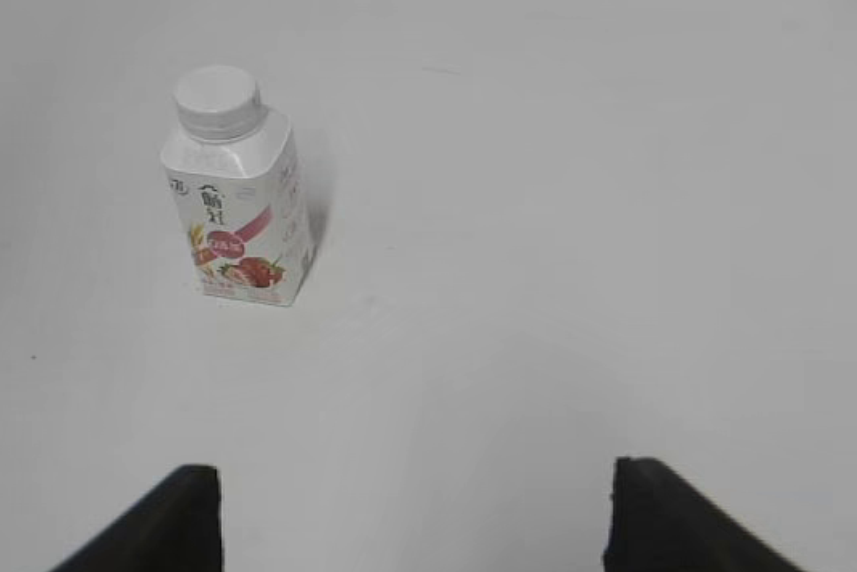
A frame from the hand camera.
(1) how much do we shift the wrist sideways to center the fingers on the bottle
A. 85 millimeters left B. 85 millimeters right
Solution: A
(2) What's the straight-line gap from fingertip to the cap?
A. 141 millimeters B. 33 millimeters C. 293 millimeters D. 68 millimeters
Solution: C
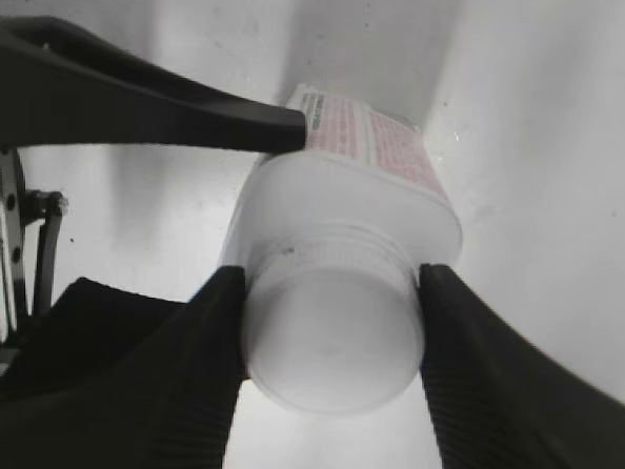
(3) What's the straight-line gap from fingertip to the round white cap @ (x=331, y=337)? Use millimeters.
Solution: 16 millimeters
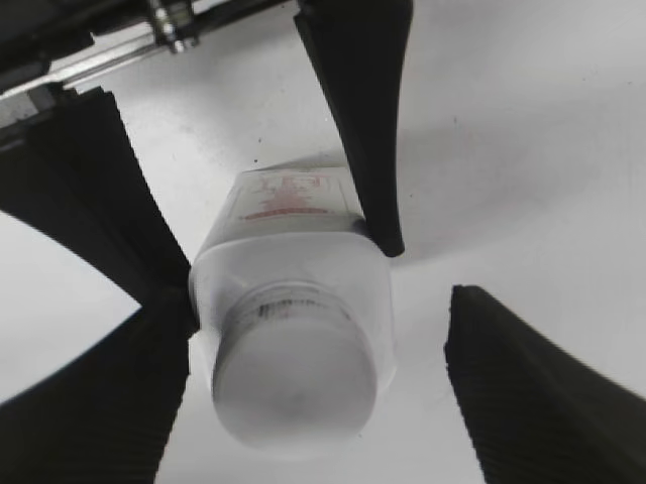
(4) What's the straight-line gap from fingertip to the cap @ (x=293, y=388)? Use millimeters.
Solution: 16 millimeters
